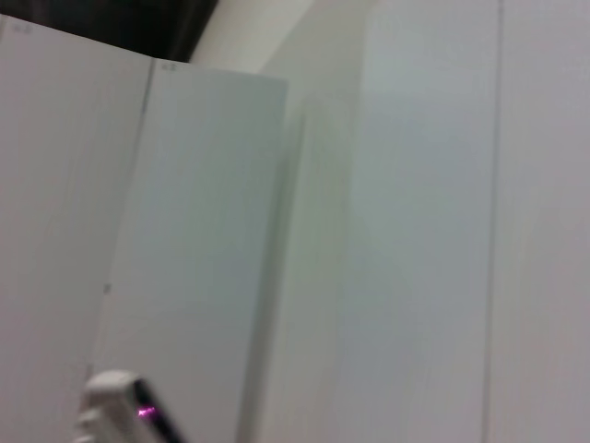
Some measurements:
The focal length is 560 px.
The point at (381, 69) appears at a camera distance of 1.03 m.
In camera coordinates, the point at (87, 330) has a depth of 1.35 m.
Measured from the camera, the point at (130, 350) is 1.35 m away.
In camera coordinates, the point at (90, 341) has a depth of 1.35 m.
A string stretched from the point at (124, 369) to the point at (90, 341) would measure 0.11 m.
